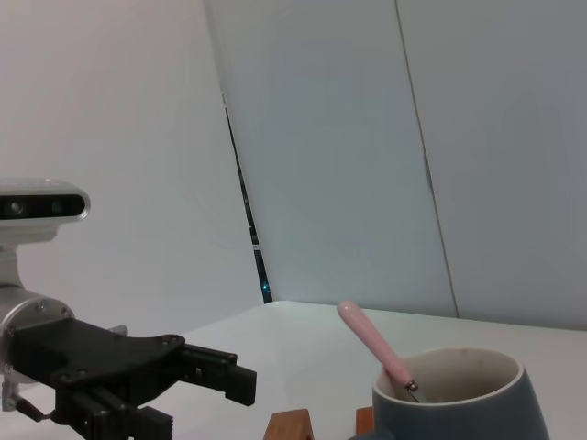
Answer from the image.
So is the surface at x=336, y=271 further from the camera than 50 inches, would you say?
No

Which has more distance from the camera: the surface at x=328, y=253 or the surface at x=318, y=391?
The surface at x=328, y=253

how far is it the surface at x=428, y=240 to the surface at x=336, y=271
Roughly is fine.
7 inches

